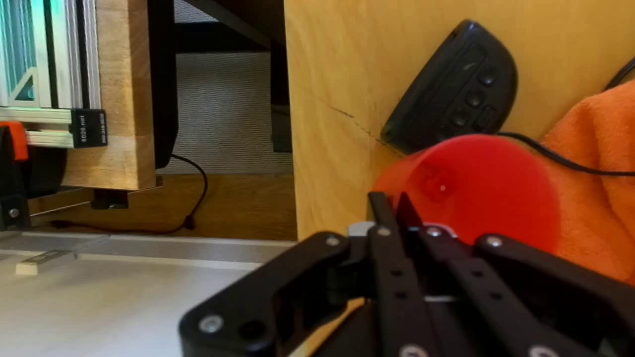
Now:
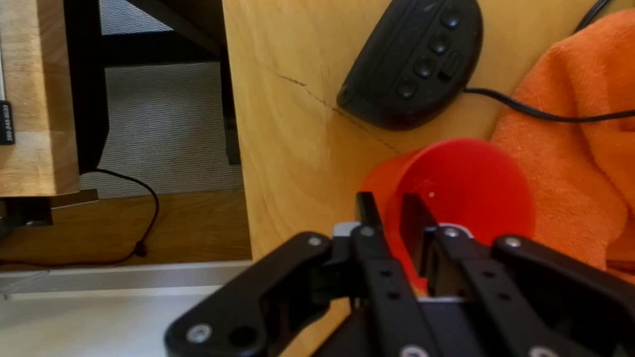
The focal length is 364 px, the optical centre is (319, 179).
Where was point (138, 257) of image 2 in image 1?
[187, 229]
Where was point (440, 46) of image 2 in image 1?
[475, 101]
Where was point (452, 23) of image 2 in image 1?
[488, 81]
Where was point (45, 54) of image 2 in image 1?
[134, 71]
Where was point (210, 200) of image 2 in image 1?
[254, 182]
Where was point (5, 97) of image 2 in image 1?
[101, 106]
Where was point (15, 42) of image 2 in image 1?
[111, 60]
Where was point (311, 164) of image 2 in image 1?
[354, 185]
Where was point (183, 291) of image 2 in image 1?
[225, 265]
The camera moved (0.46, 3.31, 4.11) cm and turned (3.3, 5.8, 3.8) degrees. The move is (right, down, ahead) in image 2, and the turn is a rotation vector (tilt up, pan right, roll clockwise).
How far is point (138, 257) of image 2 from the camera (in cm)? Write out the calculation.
In image 1: (187, 229)
Lens distortion: small
Without the rotation = (187, 229) rotated by (-3.3, -5.8, -3.8) degrees = (146, 264)
Parallax in x = 146 - 138 = 8 px, too small to triangulate
Depth: about 121.2 cm
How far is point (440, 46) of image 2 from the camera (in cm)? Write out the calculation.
In image 1: (475, 101)
Lens distortion: small
Without the rotation = (475, 101) rotated by (-3.3, -5.8, -3.8) degrees = (427, 117)
Parallax in y = 117 - 46 = 71 px
Pixels from centre = 117 - 179 = -62 px
Depth = (focal length * move down - pixels from centre * move ahead) / parallax = (364 * 3.31 - (-62) * 4.11) / 71 = (1204.84 - (-254.82)) / 71 = 1459.66 / 71 = 20.6 cm
